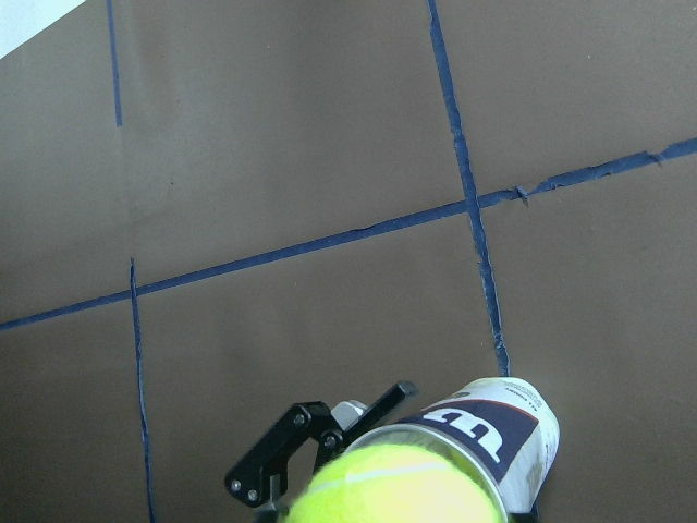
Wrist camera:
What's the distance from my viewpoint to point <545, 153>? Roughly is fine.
38 cm.
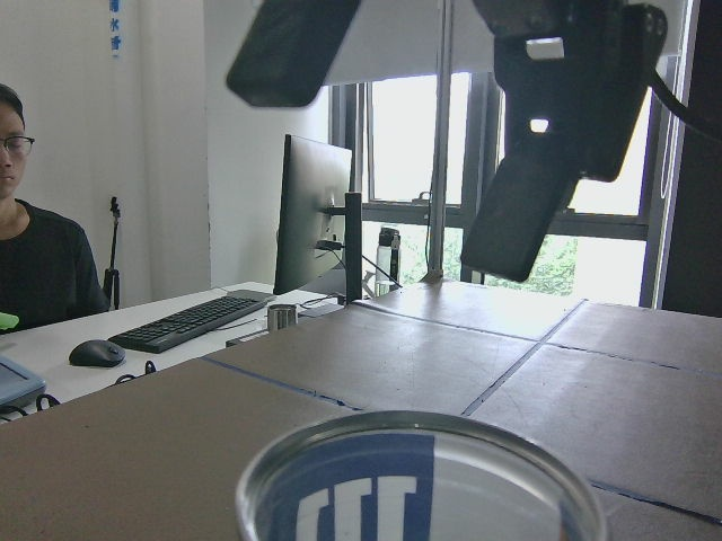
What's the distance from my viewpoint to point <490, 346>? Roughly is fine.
88 cm.
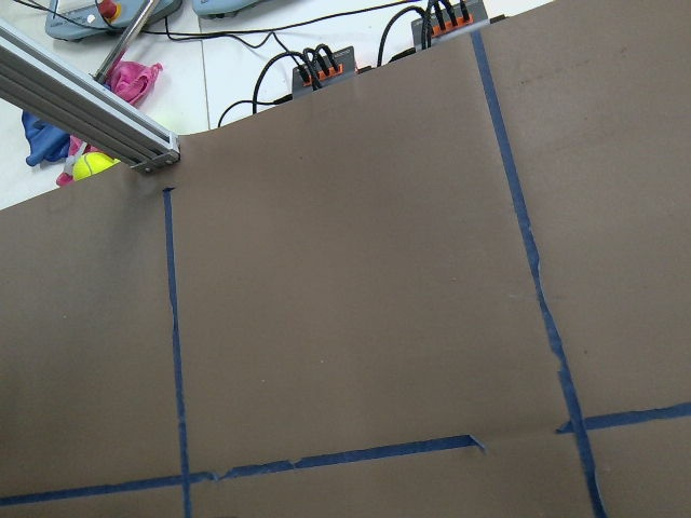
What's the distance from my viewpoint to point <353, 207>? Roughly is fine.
53 cm.
